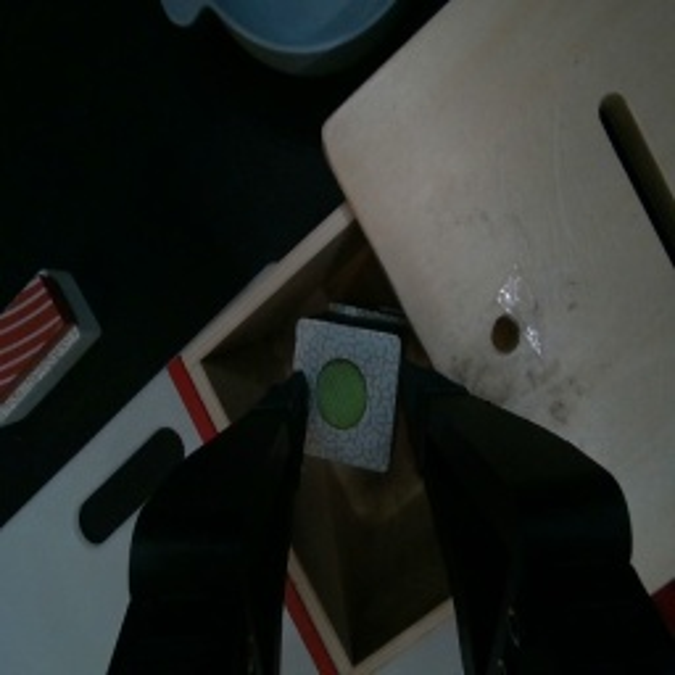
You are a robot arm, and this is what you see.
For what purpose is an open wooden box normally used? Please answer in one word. Storage
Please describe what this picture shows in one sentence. A dark gripper holds a pale block with a green oval over an open wooden box, with a light wooden board, a red striped block and a blue container nearby.
If I'm looking through this camera, how far away is the spot at pixel (x=626, y=304), in centimetres? A rough figure will do. 14 centimeters.
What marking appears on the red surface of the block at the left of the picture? Pale curved stripes
Depth to the spot at pixel (x=233, y=246), please. [centimetres] A rough figure will do. 25 centimeters.
Please report the distance between the lens and the toy sushi roll at (x=346, y=391). [centimetres] A rough figure will do. 13 centimeters.
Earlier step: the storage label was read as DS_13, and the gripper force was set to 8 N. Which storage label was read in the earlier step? DS_13
I'm trying to tell which is farther from the camera, the spot at pixel (x=141, y=504) or the wooden box at (x=502, y=183). The spot at pixel (x=141, y=504).
